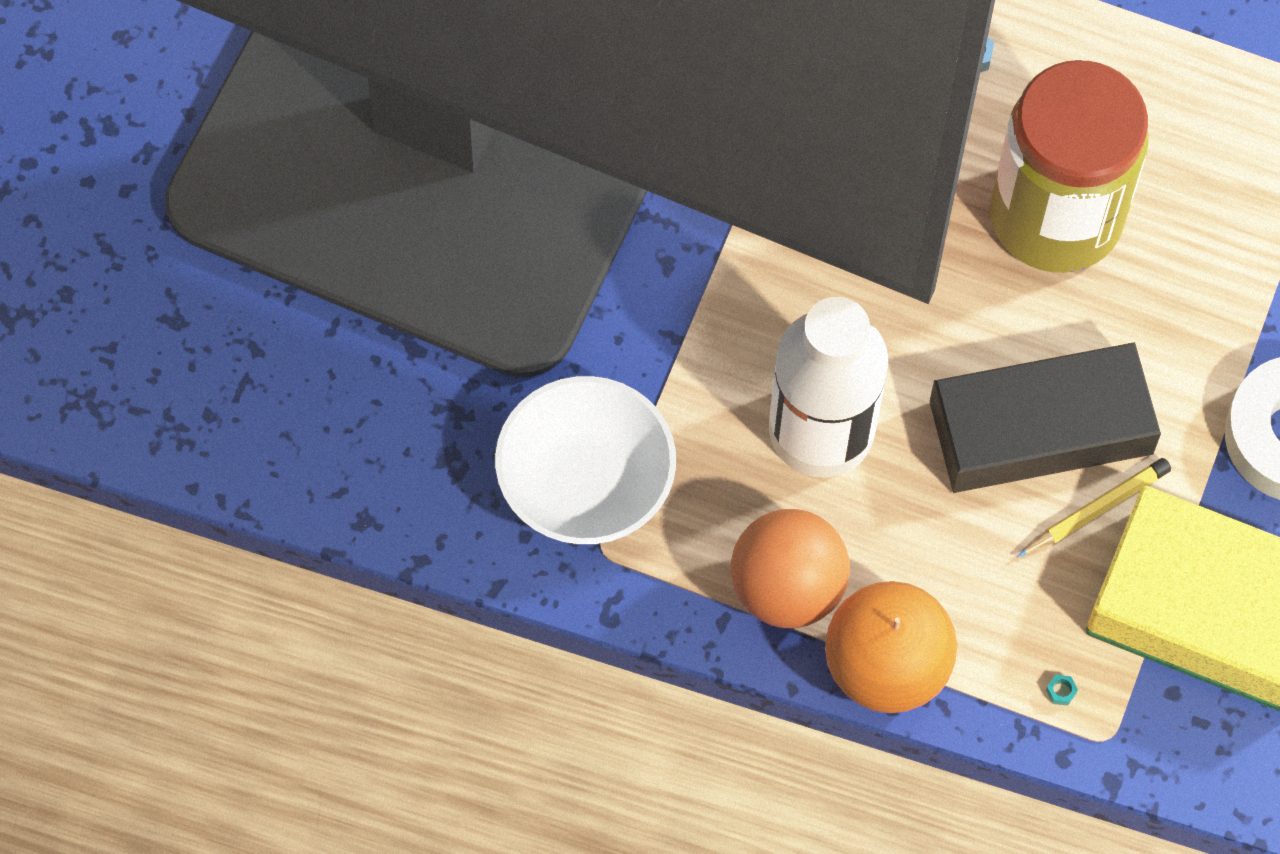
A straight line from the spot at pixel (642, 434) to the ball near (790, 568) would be 0.4 ft long.
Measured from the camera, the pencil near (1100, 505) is 5.9 ft away.
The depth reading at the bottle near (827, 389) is 5.7 ft.
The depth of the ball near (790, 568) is 5.7 ft.
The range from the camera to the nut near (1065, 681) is 5.8 ft.
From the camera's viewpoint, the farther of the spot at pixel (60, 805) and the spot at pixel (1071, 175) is the spot at pixel (60, 805).
